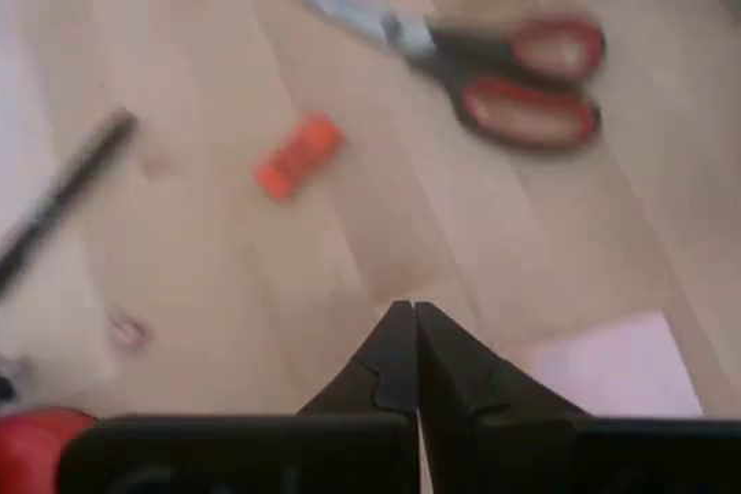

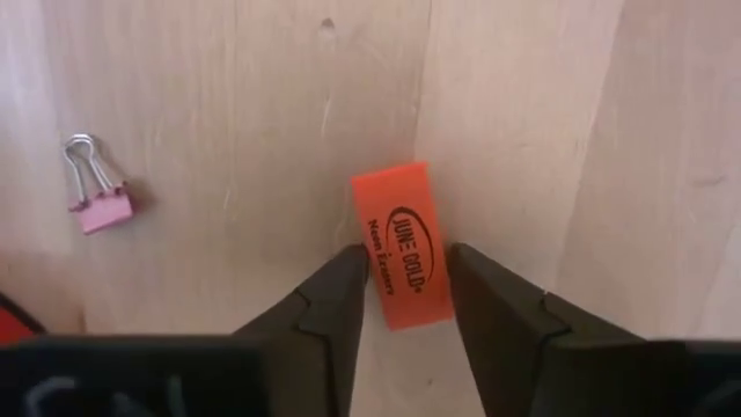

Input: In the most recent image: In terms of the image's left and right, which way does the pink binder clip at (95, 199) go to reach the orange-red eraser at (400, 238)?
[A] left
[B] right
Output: B
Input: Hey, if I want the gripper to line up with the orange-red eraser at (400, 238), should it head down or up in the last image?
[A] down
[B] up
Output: B
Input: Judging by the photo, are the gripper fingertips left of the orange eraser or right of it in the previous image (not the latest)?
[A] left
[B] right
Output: B
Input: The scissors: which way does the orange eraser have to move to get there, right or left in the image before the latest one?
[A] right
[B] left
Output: A
